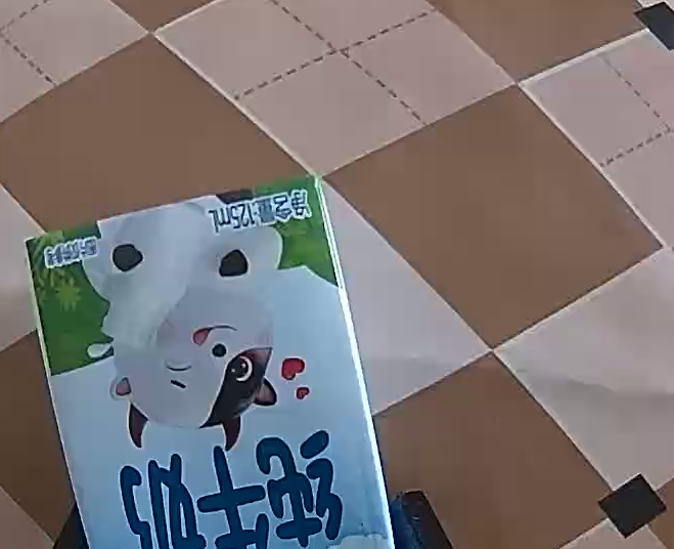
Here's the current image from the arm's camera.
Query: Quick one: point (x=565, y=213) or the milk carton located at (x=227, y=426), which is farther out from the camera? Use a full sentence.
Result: For the milk carton located at (x=227, y=426) versus point (x=565, y=213), the deeper object is point (x=565, y=213).
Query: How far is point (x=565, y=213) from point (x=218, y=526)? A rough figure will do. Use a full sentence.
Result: The Euclidean distance from point (x=565, y=213) to point (x=218, y=526) measures 10 centimetres.
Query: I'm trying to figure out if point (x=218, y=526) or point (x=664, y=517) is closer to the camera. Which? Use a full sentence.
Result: Looking at point (x=218, y=526) and point (x=664, y=517), the camera sits closer to point (x=218, y=526).
